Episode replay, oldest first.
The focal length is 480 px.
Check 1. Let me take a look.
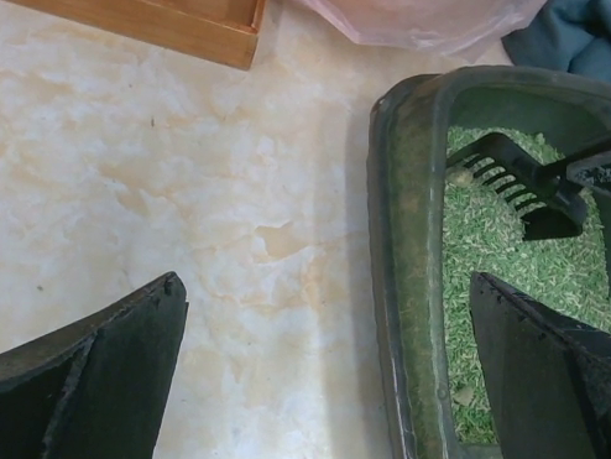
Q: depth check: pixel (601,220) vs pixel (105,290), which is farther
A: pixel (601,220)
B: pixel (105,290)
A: A
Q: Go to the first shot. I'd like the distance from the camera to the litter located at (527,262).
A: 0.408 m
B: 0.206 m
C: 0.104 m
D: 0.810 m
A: A
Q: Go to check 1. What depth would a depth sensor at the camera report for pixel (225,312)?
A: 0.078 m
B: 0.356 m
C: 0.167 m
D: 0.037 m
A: B
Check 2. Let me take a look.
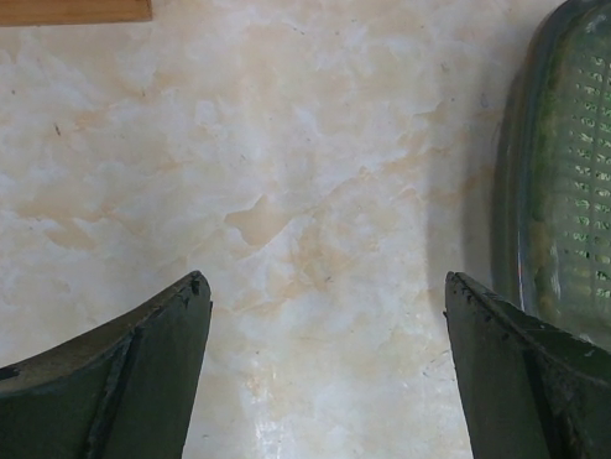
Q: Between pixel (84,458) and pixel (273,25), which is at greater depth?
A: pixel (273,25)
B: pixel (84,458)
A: A
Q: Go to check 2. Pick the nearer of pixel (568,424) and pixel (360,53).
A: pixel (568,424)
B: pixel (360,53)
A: A
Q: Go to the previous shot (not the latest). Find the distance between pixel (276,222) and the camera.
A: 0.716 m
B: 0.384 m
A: B
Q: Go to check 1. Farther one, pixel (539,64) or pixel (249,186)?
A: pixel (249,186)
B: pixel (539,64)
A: B
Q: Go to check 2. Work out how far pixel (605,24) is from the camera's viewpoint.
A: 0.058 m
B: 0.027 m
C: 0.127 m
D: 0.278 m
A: D
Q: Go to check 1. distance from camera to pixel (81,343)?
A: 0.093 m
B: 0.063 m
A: A
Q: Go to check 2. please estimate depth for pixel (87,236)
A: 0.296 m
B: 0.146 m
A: A
